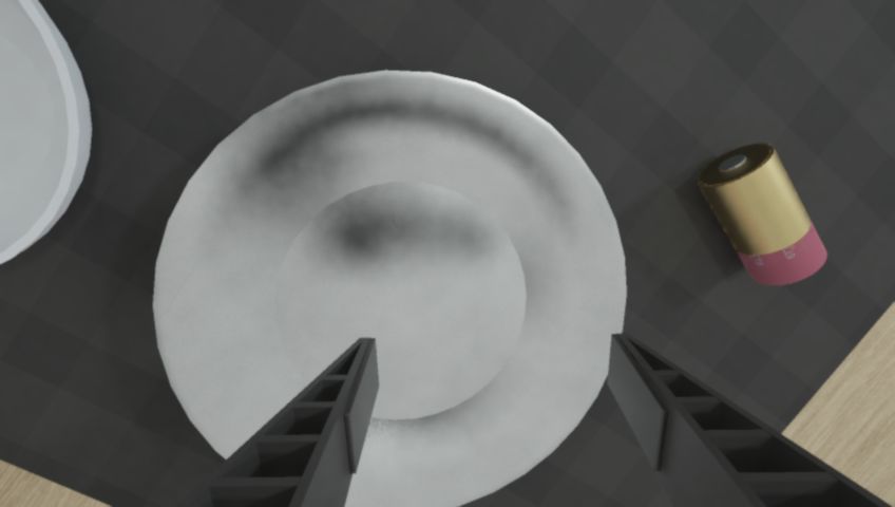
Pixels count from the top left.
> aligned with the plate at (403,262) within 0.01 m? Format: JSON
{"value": false}
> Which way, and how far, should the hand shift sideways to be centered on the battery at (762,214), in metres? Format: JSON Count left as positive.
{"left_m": -0.125}
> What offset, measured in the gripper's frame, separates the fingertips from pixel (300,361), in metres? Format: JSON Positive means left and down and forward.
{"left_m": 0.084, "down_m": 0.039, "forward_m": 0.063}
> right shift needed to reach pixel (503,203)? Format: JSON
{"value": true}
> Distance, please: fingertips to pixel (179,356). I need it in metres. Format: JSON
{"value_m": 0.137}
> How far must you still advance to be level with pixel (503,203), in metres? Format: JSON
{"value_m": 0.082}
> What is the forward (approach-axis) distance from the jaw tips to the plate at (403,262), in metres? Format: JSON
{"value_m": 0.075}
